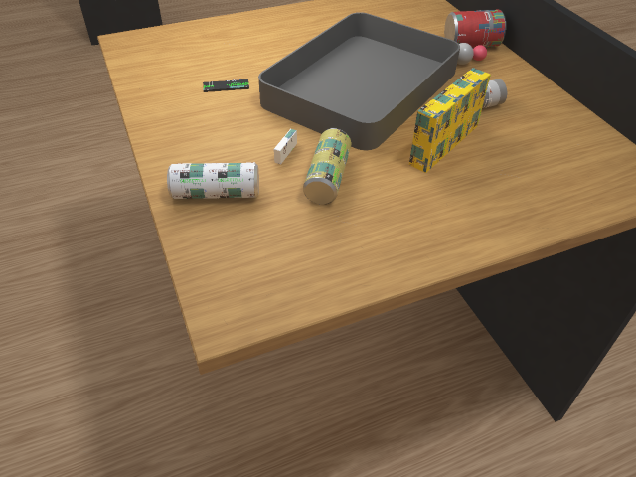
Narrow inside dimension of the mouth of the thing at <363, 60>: 24.8 centimeters
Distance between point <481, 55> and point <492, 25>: 6.8 centimeters
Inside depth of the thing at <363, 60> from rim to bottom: 5.2 centimeters
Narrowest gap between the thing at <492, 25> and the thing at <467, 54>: 1.4 centimeters
